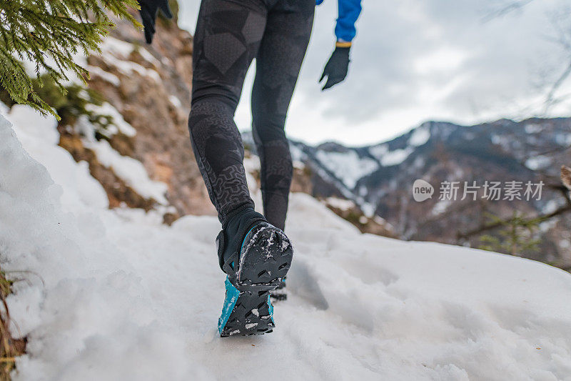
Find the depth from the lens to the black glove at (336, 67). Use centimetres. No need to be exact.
119 centimeters

